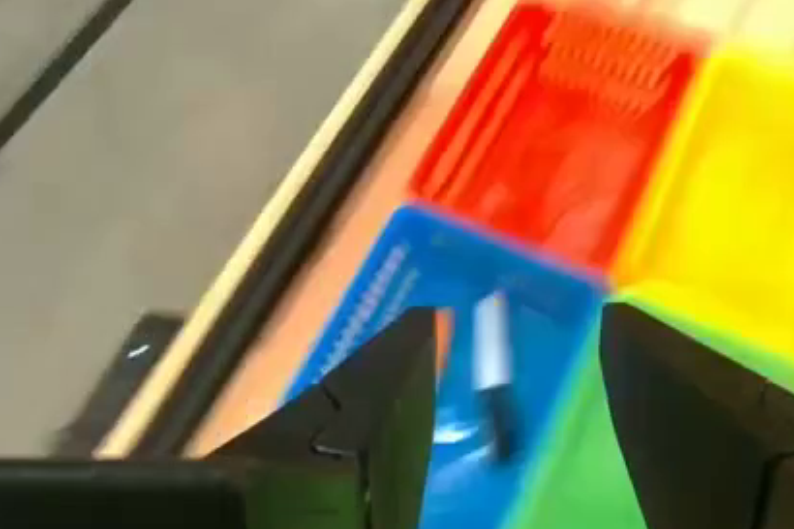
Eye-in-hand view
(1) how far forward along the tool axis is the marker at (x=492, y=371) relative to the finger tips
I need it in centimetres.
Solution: Around 18.6 centimetres
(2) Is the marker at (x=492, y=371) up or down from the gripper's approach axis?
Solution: Down
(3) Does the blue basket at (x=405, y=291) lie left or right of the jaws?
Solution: Left
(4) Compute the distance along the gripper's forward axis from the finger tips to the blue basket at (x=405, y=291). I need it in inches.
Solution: Around 8.7 inches
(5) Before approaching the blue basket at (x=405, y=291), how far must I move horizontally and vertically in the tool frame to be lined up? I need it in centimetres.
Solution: 4.5 centimetres left and 9.9 centimetres down
